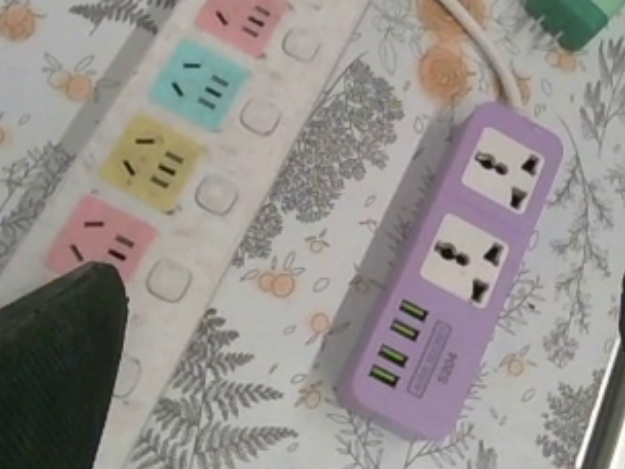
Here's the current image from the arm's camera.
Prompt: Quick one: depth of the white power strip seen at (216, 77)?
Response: About 363 millimeters.

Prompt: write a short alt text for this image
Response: a purple power strip and a longer white one with colourful sockets lie on a floral-patterned surface.

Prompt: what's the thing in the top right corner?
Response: it's a green blocky object with some prongs or teeth along one side, only partly in view.

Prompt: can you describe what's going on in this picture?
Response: two power strips are lying on a white surface printed with grey plants and orange flowers. one is long and white with pink, yellow and blue sockets, and the other is a smaller purple one with two white sockets and four usb ports. a dark gripper finger pokes in at the lower left, and part of a green object shows at the top right.

